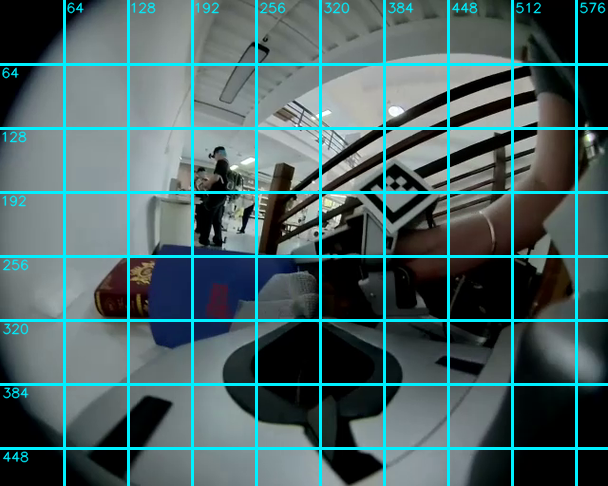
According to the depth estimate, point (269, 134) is 274.5 cm from the camera.
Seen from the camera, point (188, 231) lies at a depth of 137.7 cm.
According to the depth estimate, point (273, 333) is 7.6 cm from the camera.
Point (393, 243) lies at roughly 11.4 cm from the camera.
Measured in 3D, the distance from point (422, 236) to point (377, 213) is 5.0 cm.
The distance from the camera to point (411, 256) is 12.0 cm.
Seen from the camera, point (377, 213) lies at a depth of 12.2 cm.
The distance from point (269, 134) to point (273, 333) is 380.8 cm.
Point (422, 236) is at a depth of 11.5 cm.
